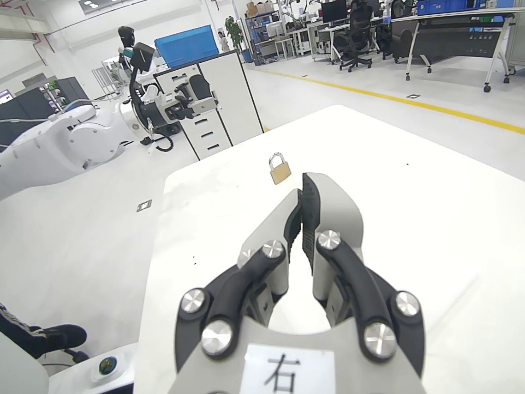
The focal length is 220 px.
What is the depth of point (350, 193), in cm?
37.9
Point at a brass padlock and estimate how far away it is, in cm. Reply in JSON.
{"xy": [279, 172], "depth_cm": 46.2}
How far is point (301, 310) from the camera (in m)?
0.25
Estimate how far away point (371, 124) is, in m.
0.56
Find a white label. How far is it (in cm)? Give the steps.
Position in the image: (277, 374)
Edges: (243, 371), (335, 380)
Apparent span = sqrt((335 - 243)**2 + (380 - 371)**2) = 92 px
Physical span ~ 2.1 cm
Depth = focal length * physical span / apparent span = 220 * 2.1 / 92 = 5.0 cm
